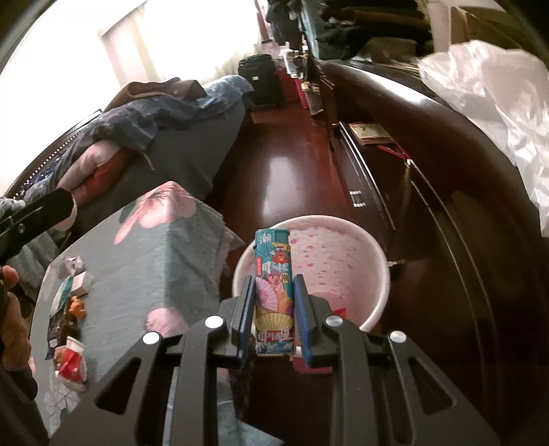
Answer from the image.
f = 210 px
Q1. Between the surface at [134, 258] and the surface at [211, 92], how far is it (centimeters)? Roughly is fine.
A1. Around 122 cm

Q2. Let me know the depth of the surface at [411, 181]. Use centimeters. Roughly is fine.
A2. Around 24 cm

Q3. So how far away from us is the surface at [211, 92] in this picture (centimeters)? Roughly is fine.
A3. Around 107 cm

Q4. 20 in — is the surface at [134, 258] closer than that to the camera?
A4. Yes

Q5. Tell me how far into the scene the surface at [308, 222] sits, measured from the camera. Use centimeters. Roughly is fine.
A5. Around 35 cm

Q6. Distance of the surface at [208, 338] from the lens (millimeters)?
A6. Around 68 mm

